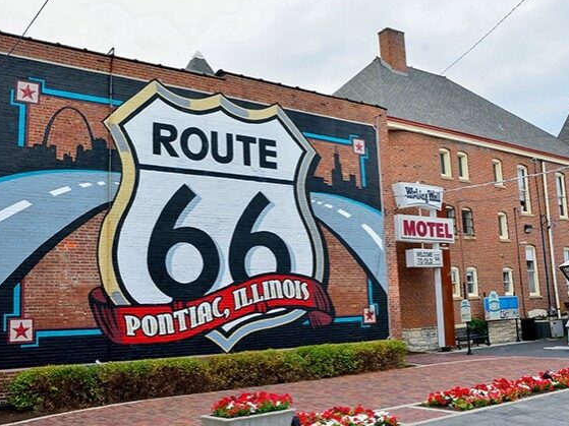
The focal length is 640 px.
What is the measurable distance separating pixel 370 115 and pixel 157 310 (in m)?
9.52

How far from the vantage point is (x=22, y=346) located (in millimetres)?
12808

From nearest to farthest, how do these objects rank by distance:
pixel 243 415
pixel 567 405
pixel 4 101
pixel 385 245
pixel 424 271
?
pixel 243 415
pixel 567 405
pixel 4 101
pixel 385 245
pixel 424 271

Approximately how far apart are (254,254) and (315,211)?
7.99ft

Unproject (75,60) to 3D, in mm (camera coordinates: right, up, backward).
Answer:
(-4779, 3497, -14527)

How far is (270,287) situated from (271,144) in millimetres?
3941

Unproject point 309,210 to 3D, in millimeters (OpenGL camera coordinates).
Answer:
(724, 58, -18066)

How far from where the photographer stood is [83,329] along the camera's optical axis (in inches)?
538

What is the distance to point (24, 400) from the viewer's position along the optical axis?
39.0 ft

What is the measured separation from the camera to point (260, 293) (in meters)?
16.7

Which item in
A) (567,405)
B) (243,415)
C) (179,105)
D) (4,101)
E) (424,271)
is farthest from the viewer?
(424,271)

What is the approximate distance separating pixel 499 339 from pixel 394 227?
905cm

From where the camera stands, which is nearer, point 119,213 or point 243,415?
point 243,415

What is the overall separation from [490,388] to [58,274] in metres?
8.99

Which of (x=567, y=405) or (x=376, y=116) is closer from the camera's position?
(x=567, y=405)

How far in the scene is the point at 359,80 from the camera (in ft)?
96.5

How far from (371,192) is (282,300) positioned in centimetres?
479

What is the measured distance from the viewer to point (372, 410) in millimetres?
10801

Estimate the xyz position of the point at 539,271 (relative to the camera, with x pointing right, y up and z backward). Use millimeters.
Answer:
(11860, -2741, -29540)

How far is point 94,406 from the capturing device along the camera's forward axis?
12.5 m

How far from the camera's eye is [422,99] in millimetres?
28190

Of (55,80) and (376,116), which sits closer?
(55,80)

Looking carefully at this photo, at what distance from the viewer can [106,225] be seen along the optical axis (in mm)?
14324
